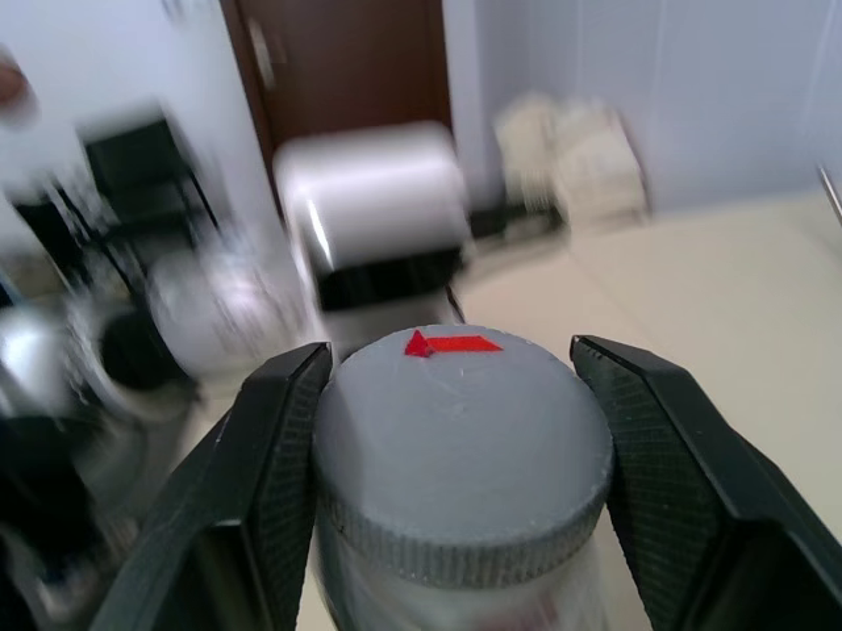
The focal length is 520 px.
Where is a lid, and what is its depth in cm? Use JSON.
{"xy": [461, 448], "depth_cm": 7.5}
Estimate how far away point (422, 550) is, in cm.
6.6
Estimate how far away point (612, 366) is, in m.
0.087
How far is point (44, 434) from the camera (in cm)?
24.8
